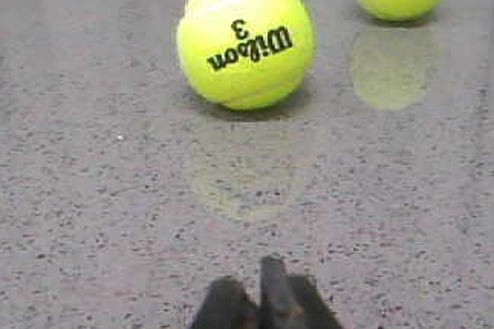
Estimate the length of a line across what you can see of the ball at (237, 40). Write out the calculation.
Physical size ≈ 6.7 cm
Opposite edges: (176, 40), (314, 40)
Apparent size = 314 - 176 = 138 px
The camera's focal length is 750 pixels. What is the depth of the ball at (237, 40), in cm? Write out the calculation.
Distance = focal length * physical size / apparent size = 750 * 6.7 / 138 = 36.4 cm
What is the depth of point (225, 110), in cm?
38.6
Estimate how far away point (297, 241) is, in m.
0.275
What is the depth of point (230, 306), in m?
0.106
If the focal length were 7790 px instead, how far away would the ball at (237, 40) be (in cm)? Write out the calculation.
Distance = focal length * physical size / apparent size = 7790 * 6.7 / 138 = 378.2 cm
